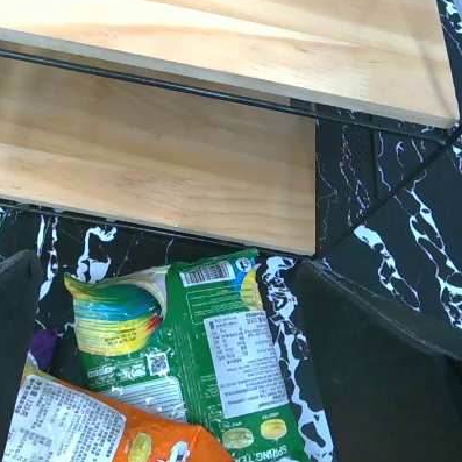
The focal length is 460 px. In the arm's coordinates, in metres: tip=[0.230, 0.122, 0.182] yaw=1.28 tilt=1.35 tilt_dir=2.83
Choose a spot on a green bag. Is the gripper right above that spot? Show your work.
Green bag: pixel (176, 341)
Where the gripper would land: (144, 353)
Offset right in the picture ≈ 0.020 m
Offset up in the picture ≈ 0.008 m
Picture right, in the arm's axes = (cos(yaw), sin(yaw)) = (cos(1.28), sin(1.28)) = (0.287, 0.958)
Picture up, in the arm's axes = (-sin(yaw), cos(yaw)) = (-0.958, 0.287)
Move = offset right × picture right + offset up × picture up = 0.020 × (0.287, 0.958) + 0.008 × (-0.958, 0.287) = (-0.002, 0.021) m
Target = tip + move = (0.230, 0.122) + (-0.002, 0.021) = (0.228, 0.143) m
Distance to move = √((-0.002)² + 0.021²) = 0.021 m
Lined up (within 0.02 m)? 0.021 ≥ 0.02, so no
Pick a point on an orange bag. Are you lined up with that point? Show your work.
Orange bag: pixel (75, 438)
Where the gripper would land: (144, 353)
Offset right in the picture ≈ -0.036 m
Offset up in the picture ≈ -0.046 m
Picture right, in the arm's axes = (cos(yaw), sin(yaw)) = (cos(1.28), sin(1.28)) = (0.287, 0.958)
Picture up, in the arm's axes = (-sin(yaw), cos(yaw)) = (-0.958, 0.287)
Move = offset right × picture right + offset up × picture up = -0.036 × (0.287, 0.958) + (-0.046) × (-0.958, 0.287) = (0.034, -0.048) m
Target = tip + move = (0.230, 0.122) + (0.034, -0.048) = (0.264, 0.074) m
Distance to move = √(0.034² + (-0.048)²) = 0.059 m
Lined up (within 0.02 m)? 0.059 ≥ 0.02, so no
